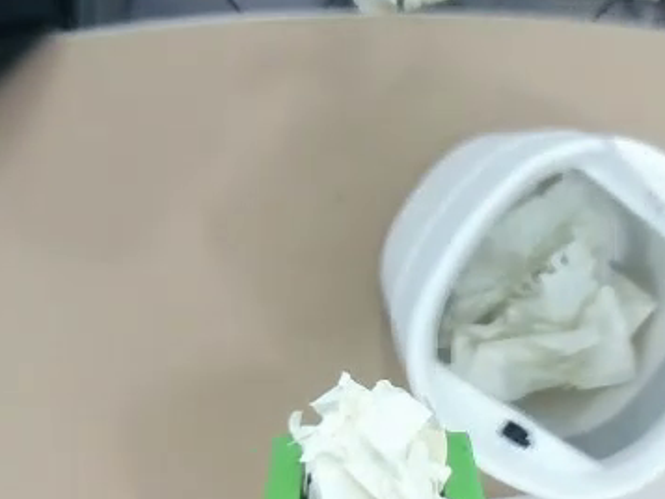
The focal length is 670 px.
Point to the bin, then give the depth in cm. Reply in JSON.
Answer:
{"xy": [457, 257], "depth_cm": 22.3}

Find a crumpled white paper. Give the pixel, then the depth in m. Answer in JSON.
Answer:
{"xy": [371, 481], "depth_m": 0.128}

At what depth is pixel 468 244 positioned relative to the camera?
0.223m

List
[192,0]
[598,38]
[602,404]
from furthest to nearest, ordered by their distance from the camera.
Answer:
1. [192,0]
2. [598,38]
3. [602,404]

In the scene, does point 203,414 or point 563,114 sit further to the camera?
point 203,414

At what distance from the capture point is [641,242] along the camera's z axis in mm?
278

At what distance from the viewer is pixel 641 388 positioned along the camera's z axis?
276 millimetres

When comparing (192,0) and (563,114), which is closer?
(563,114)

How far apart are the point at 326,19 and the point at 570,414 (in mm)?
231

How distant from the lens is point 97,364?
1.204 feet

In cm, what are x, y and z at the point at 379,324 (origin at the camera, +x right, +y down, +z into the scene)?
(2.5, 4.1, 36.5)

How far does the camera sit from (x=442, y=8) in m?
1.135

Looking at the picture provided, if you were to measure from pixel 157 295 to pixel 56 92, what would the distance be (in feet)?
0.405

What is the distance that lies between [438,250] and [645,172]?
78mm

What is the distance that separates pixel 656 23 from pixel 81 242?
120.1 cm

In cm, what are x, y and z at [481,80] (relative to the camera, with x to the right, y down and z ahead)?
(7.6, -8.9, 34.2)

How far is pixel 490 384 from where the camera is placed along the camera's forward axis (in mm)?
310

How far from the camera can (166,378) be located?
14.52 inches

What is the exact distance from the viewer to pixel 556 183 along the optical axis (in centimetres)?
27.9
